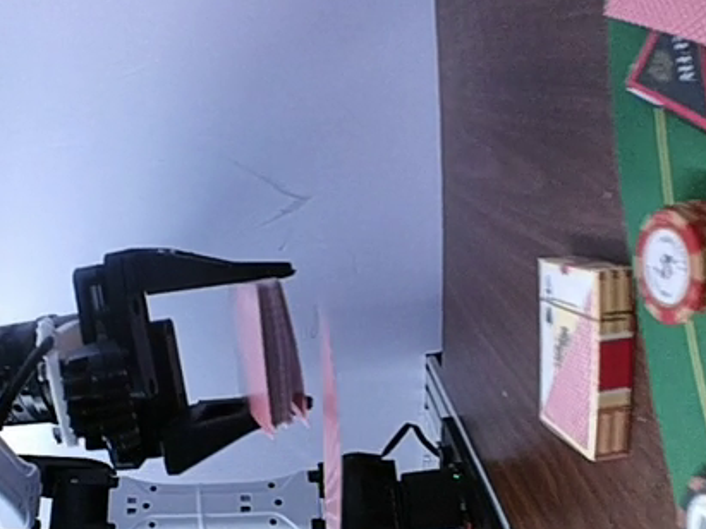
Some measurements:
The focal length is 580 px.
the surface at (699, 401) camera depth: 8 in
depth at the surface at (536, 320): 14 in
the surface at (614, 285)-to-surface at (54, 522) depth gap: 8 in
the surface at (699, 401) ↔ the surface at (129, 112) distance: 23 in
depth reading for the surface at (38, 170): 24 in
the surface at (380, 143) distance from lens: 25 in
the surface at (129, 112) depth (from camera): 23 in
the surface at (380, 143) distance from the surface at (536, 320): 13 in
